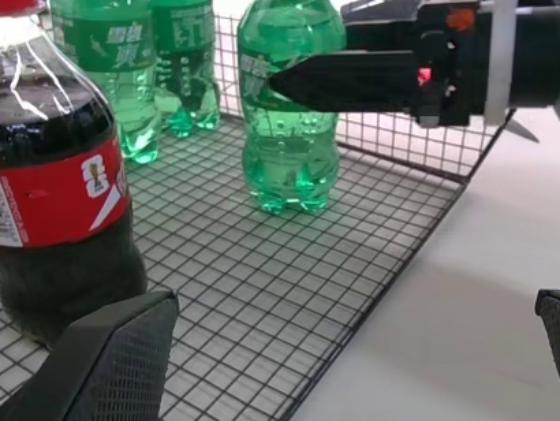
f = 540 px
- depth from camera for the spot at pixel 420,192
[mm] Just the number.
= 377
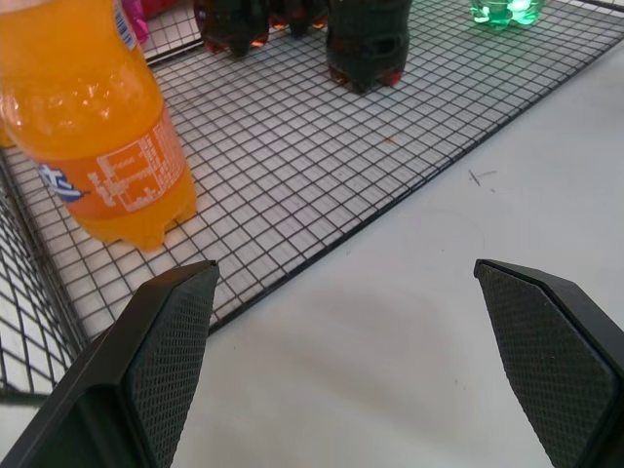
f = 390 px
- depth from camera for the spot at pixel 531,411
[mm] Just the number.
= 80
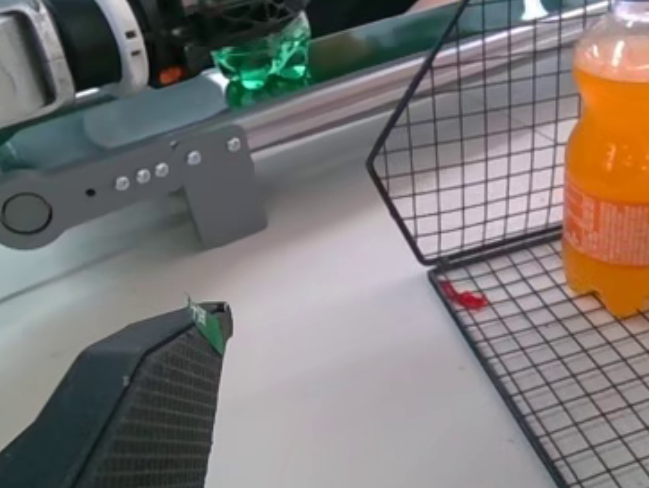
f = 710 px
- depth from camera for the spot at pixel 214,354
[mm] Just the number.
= 96
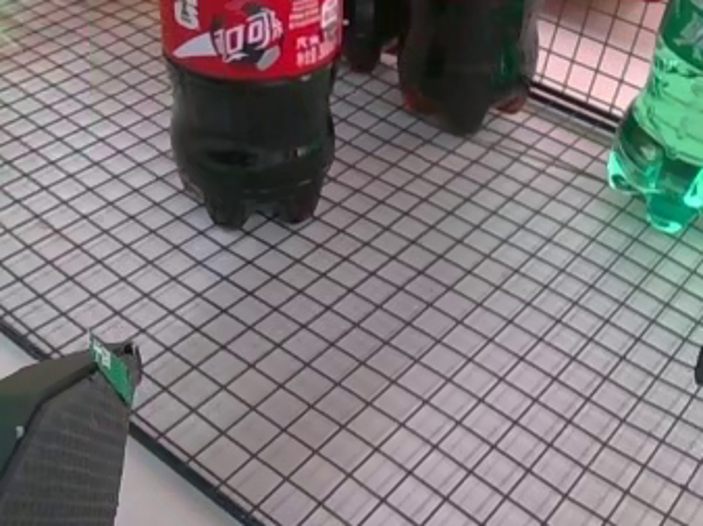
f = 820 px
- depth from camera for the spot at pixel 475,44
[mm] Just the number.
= 338
